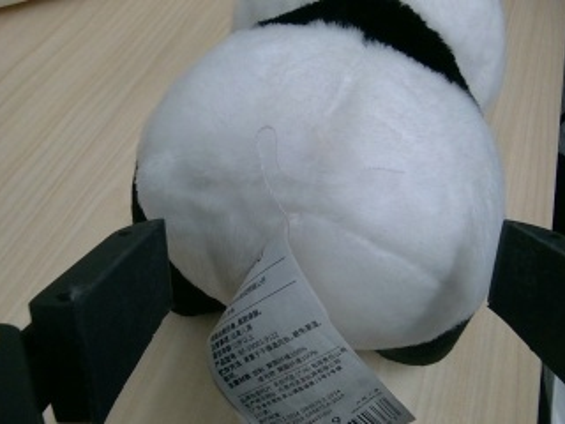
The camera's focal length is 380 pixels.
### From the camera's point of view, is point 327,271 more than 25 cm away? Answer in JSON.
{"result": false}

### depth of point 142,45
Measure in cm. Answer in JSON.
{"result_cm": 28.1}

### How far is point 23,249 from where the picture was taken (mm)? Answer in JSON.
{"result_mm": 214}

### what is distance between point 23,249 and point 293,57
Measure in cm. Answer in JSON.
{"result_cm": 18.7}

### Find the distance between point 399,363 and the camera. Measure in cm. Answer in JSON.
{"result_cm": 19.6}

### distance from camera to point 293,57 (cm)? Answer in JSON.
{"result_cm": 11.9}

